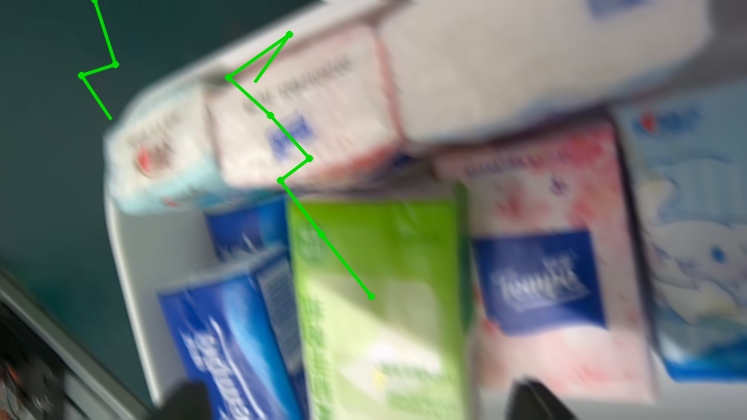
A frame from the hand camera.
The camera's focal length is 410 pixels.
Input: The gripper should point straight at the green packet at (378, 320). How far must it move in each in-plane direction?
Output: 0.006 meters to the right, 0.002 meters up
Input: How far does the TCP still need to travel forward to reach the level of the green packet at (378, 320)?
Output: roughly 0.027 meters
